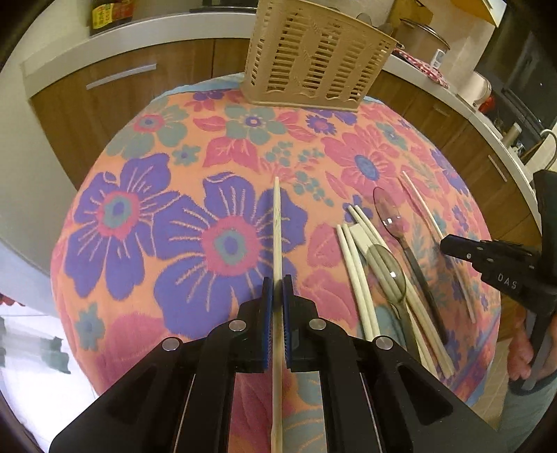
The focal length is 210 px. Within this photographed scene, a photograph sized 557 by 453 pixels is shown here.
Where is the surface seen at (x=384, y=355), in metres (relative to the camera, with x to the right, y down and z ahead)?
(0.035, 0.041, 0.056)

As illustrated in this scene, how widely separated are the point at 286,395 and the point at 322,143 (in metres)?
0.233

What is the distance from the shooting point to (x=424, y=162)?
27.6 centimetres

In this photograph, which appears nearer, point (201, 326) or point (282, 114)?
point (201, 326)

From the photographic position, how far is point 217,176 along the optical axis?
164 millimetres

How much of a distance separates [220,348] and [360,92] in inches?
13.77

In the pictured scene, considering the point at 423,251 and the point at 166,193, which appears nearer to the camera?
the point at 166,193

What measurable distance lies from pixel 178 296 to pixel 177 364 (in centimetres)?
6.7

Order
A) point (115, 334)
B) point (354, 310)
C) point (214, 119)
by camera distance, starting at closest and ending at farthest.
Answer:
point (115, 334), point (354, 310), point (214, 119)

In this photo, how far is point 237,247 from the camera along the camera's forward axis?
0.140m

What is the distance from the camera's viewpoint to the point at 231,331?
0.073m

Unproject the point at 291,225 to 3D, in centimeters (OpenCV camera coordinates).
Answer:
(1.0, -0.4, 15.9)

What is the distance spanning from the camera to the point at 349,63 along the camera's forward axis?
20.0cm

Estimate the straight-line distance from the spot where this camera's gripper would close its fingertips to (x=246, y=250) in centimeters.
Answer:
3.2

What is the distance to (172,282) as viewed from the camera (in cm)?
11.9

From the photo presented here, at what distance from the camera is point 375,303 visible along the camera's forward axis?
0.470 feet

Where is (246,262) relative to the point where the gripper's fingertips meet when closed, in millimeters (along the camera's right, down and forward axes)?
(-21, -14, 6)

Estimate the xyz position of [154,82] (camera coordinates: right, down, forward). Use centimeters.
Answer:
(-22.9, -27.3, 27.1)

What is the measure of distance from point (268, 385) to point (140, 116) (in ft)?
0.917

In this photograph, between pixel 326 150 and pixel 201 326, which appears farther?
pixel 326 150

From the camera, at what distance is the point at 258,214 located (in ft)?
0.512

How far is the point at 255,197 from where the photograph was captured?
0.163 m

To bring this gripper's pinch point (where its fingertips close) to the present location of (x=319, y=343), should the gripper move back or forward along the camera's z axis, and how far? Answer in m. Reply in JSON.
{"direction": "back", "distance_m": 0.061}

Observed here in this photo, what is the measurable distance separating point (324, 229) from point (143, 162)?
0.542ft

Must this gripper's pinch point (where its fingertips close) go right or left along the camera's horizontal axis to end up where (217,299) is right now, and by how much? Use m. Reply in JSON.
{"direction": "left", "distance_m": 0.037}

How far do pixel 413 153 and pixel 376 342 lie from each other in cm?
32.6

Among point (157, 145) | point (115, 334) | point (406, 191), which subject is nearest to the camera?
point (115, 334)
